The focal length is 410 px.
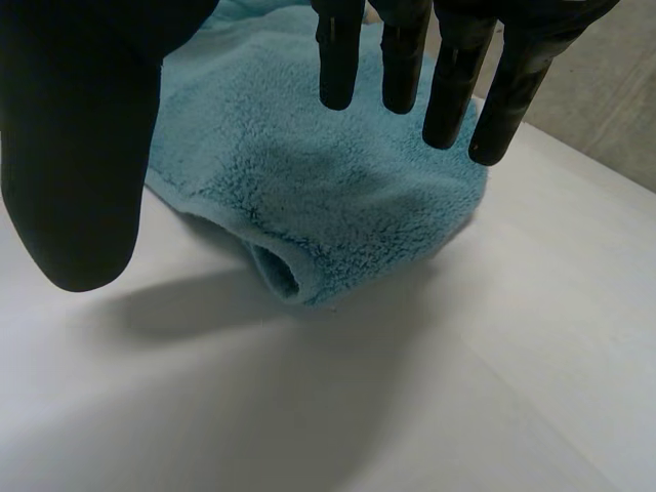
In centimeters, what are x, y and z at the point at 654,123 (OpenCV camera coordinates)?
(43.2, -15.6, 52.3)

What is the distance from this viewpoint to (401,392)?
0.434ft

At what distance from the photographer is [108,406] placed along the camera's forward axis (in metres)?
0.105

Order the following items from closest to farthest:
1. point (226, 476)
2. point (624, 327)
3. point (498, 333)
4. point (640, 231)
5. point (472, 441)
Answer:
point (226, 476), point (472, 441), point (498, 333), point (624, 327), point (640, 231)

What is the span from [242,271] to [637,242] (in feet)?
1.101

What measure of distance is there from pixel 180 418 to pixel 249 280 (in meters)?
0.058

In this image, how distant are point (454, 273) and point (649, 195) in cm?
47.3

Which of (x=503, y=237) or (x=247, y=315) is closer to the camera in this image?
(x=247, y=315)

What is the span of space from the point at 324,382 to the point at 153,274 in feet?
0.235

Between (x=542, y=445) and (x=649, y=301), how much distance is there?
0.170 m

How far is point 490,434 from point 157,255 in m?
0.132

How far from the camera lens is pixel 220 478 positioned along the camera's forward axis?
99 millimetres

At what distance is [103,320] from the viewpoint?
124 millimetres

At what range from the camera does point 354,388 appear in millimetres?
128

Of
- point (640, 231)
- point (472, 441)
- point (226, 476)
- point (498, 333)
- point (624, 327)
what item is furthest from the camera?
point (640, 231)

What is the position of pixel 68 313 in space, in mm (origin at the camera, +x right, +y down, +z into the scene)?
(-79, 22, 123)

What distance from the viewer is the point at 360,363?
13.7cm

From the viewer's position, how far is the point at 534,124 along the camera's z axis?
624mm

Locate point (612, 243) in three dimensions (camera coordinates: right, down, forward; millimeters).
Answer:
(220, 1, 305)

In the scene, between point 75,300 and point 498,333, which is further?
point 498,333

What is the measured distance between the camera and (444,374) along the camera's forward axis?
14.4 centimetres

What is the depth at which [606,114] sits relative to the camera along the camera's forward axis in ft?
1.829
